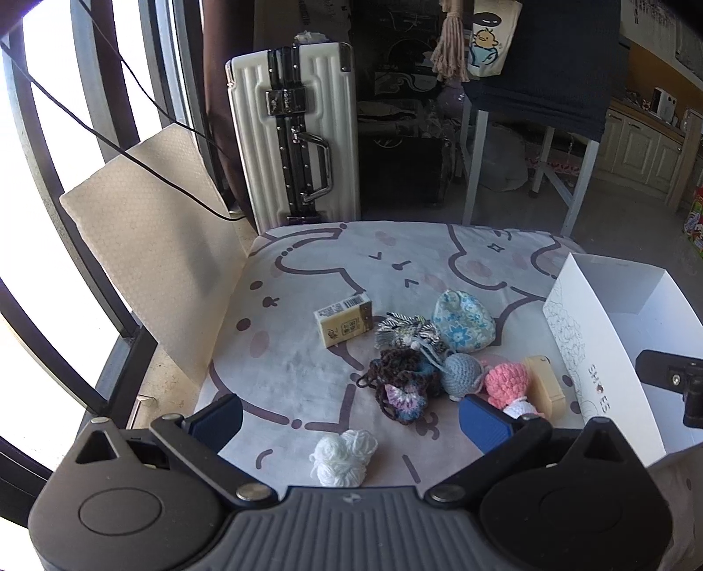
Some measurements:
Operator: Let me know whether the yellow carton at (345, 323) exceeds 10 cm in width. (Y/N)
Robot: N
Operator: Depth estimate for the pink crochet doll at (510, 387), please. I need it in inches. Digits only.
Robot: 13.3
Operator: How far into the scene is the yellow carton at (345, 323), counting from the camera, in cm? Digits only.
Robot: 42.9
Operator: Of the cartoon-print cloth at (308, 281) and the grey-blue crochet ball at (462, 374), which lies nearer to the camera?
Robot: grey-blue crochet ball
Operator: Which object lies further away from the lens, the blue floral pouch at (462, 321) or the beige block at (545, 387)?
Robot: blue floral pouch
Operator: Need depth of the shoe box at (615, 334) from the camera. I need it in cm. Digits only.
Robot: 28.7
